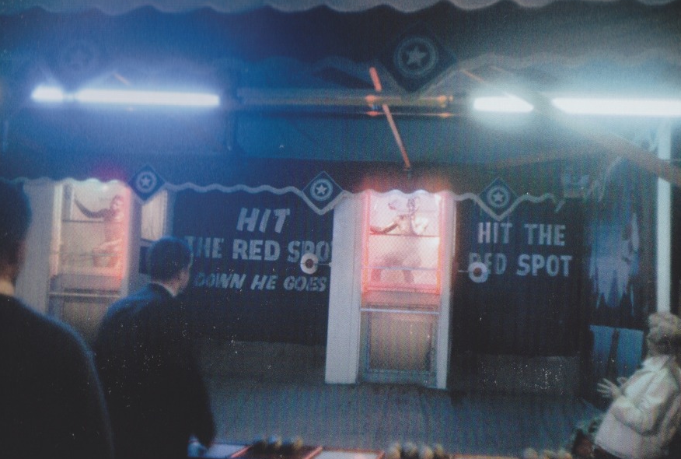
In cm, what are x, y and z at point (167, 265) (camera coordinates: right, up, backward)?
(-103, -22, -347)

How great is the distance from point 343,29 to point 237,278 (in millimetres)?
5741

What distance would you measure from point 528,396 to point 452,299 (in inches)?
69.8

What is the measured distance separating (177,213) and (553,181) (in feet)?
19.4

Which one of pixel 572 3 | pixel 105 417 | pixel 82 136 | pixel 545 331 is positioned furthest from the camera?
pixel 545 331

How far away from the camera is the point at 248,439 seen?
636 cm

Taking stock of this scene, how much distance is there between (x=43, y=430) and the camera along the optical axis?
5.49 feet

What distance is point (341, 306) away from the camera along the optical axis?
8.75 m

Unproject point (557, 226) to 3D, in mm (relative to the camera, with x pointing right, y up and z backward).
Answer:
(3163, 36, -8442)

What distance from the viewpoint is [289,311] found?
8981 mm

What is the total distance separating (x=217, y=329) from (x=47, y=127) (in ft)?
14.7

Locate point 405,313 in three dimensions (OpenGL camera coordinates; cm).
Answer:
(98, -126, -873)

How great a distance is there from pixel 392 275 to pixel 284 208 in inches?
75.9

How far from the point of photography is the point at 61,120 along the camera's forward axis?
5427mm

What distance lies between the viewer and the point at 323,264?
884 cm

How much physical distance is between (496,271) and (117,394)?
6403mm

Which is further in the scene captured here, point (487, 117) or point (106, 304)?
point (106, 304)

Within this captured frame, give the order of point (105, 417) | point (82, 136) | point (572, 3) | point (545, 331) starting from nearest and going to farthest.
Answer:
point (105, 417)
point (572, 3)
point (82, 136)
point (545, 331)

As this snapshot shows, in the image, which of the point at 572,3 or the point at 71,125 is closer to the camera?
the point at 572,3

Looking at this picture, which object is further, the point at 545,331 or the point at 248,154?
the point at 545,331

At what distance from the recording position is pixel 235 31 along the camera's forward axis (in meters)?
3.84

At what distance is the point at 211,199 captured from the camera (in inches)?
357

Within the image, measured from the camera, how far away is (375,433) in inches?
261
